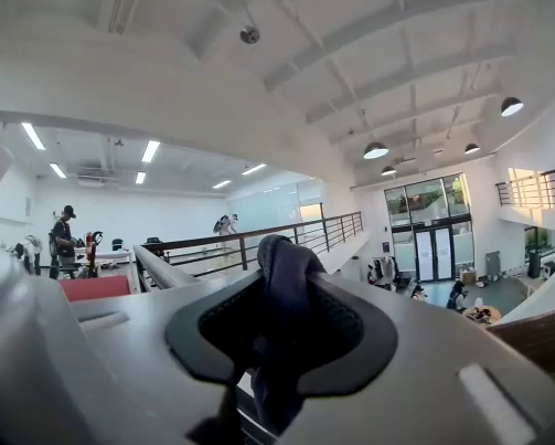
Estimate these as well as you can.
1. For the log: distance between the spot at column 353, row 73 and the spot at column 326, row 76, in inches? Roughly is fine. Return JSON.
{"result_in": 22}
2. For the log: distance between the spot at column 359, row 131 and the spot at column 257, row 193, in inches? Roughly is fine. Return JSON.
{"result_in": 169}
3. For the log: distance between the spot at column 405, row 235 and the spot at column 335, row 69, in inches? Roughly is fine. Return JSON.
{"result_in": 258}
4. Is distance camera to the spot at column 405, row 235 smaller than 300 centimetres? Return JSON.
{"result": false}
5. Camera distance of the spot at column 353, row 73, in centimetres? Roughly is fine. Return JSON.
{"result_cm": 222}
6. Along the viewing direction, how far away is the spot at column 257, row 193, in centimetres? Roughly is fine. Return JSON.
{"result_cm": 655}
